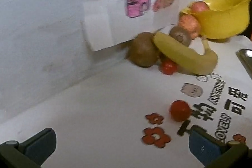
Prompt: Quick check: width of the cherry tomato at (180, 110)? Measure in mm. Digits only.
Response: 25

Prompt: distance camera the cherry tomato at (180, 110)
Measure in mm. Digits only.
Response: 233

